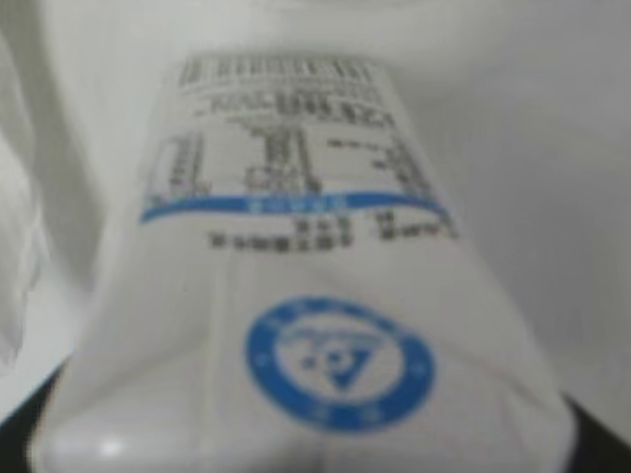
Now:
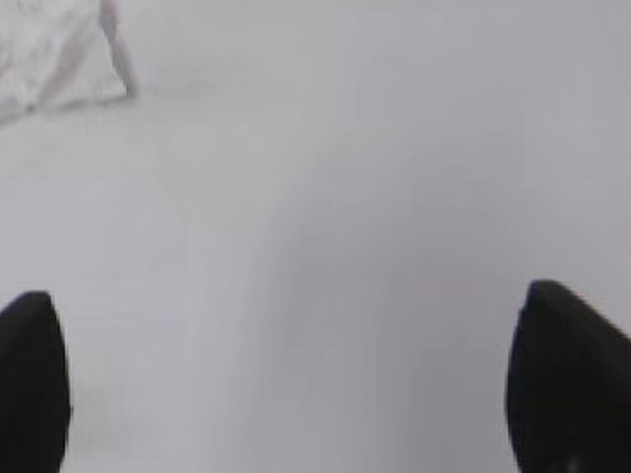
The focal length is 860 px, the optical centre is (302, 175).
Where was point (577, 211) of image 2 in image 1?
out of view
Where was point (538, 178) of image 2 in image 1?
out of view
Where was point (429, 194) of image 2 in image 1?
out of view
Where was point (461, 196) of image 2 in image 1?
out of view
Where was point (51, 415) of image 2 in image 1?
on the gripper
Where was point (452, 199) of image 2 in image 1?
out of view
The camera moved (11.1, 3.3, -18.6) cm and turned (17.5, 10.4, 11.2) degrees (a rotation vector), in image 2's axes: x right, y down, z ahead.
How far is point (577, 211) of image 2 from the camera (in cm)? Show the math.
Same point in image 1: out of view, so can't triangulate
Depth ≈ 37.4 cm
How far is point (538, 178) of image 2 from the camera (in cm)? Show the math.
Same point in image 1: out of view, so can't triangulate
Depth ≈ 37.1 cm
